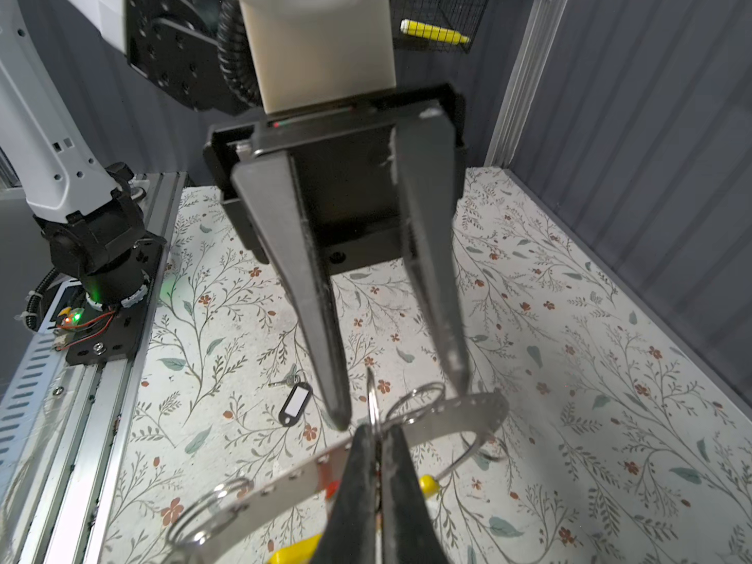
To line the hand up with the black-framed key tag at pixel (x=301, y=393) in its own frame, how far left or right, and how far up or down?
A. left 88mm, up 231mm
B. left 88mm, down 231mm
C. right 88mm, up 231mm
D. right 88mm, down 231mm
B
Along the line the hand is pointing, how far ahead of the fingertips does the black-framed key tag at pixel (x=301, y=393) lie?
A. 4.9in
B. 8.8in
B
